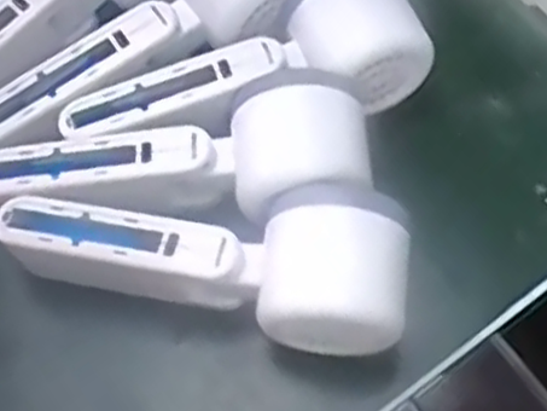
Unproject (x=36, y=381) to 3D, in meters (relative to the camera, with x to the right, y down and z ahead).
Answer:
(-0.097, 0.072, 0.353)

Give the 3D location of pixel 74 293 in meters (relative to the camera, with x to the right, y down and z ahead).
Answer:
(-0.083, 0.036, 0.358)

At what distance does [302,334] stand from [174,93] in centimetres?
11.8

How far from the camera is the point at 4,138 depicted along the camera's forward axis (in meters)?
0.367

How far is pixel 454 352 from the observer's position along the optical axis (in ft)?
1.136

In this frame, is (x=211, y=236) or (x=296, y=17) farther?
(x=296, y=17)

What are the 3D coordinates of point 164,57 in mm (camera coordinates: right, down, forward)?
(-49, -67, 380)

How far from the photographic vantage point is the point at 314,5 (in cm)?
37.6

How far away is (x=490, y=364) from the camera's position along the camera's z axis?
345 millimetres

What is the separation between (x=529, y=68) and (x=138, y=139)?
0.641 ft

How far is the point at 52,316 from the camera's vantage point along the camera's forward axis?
356 mm

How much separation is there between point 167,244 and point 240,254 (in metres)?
0.029

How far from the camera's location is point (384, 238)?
1.066ft

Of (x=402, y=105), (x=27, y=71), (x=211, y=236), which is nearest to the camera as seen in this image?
(x=211, y=236)

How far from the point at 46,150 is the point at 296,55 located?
0.116 metres

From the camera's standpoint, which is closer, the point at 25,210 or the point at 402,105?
the point at 25,210

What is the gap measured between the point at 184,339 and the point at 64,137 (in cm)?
9.9

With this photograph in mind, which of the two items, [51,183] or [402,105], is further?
[402,105]

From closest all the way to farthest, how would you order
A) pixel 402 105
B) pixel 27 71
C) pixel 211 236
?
pixel 211 236 < pixel 27 71 < pixel 402 105

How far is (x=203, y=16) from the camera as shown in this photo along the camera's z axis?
1.260 feet

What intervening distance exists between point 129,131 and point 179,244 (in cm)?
6.1

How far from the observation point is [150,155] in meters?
0.351

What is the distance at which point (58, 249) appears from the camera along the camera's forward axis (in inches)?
13.44
